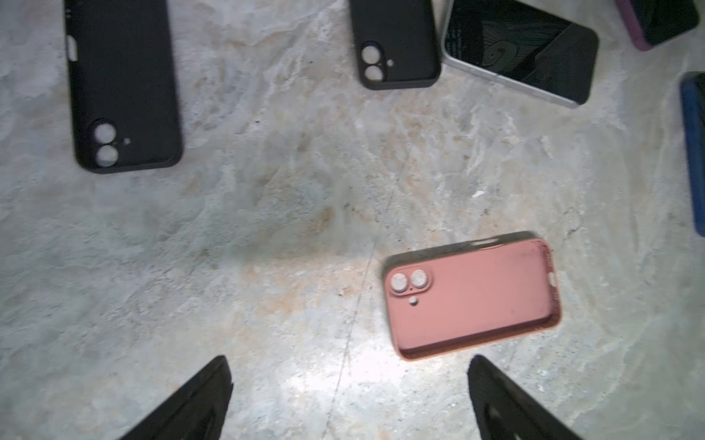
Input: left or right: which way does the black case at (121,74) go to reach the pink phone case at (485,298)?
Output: Right.
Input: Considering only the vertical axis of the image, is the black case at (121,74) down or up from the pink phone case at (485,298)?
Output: Up.
